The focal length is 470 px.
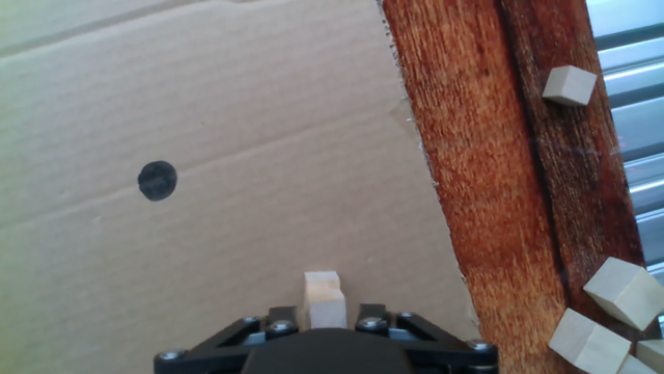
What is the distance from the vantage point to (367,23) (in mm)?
283

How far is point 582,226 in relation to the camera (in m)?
0.32

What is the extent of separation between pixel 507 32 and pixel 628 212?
0.15 meters

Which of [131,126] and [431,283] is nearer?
[131,126]

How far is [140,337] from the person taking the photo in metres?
0.28

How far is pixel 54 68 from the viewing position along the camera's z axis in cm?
25.7

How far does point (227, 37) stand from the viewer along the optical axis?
26.9 cm

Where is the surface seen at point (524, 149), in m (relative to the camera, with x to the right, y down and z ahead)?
(0.125, -0.022, 0.311)

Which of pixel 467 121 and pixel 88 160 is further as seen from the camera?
pixel 467 121

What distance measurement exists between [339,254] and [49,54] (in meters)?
0.20

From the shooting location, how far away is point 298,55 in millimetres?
276

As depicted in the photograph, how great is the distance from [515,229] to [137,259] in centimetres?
23.8

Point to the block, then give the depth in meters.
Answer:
[324,299], 0.251 meters

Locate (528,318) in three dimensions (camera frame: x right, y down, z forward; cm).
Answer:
(13.2, 9.2, 32.1)

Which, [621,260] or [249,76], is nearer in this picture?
[249,76]

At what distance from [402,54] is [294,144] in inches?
3.50

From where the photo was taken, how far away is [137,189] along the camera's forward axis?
26.8cm

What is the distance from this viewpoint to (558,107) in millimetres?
312
